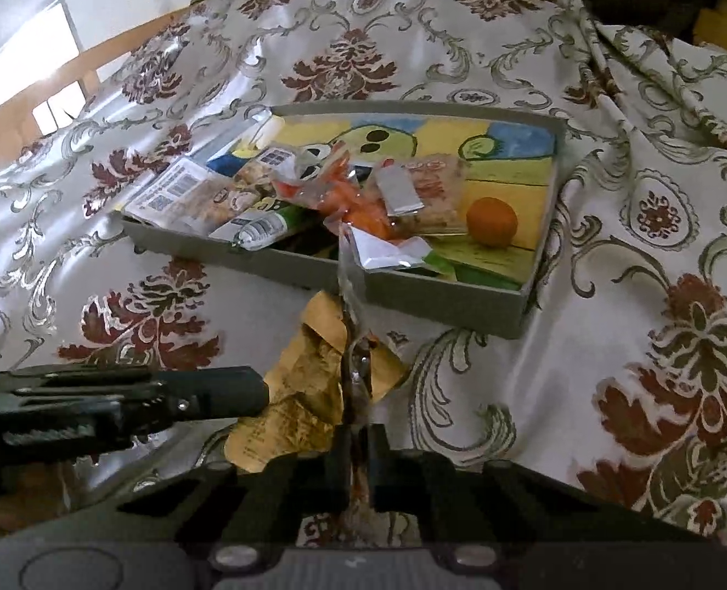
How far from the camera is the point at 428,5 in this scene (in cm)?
52.5

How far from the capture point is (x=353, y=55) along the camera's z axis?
1.763 ft

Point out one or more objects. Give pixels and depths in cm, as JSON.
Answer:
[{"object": "grey tray", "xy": [440, 299], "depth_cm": 21.3}, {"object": "floral cloth", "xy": [680, 233], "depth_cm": 21.7}, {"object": "crumpled golden snack packet", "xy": [296, 403], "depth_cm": 17.6}, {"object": "orange-filled bag", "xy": [356, 206], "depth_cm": 24.8}, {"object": "orange fruit", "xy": [491, 221], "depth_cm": 25.0}, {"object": "cracker pack", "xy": [434, 189], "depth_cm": 27.7}]

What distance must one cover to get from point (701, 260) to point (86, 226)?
1.721 feet

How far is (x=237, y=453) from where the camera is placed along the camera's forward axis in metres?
0.170

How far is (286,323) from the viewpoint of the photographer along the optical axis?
0.260m

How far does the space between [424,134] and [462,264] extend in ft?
0.653

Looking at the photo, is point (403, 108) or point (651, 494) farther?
point (403, 108)

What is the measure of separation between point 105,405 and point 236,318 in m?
0.160

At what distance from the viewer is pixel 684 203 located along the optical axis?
0.227 m

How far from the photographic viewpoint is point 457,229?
26.5 cm

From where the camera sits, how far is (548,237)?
23.9 centimetres

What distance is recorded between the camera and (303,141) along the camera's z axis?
444 millimetres

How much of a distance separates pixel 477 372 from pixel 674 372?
11.5cm

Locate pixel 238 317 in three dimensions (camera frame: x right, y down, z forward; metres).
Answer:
(-0.086, 0.014, 0.273)

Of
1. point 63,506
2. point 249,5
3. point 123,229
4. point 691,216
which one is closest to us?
point 63,506

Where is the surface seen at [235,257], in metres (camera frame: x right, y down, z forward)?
(-0.090, -0.028, 0.277)

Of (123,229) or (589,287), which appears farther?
(123,229)
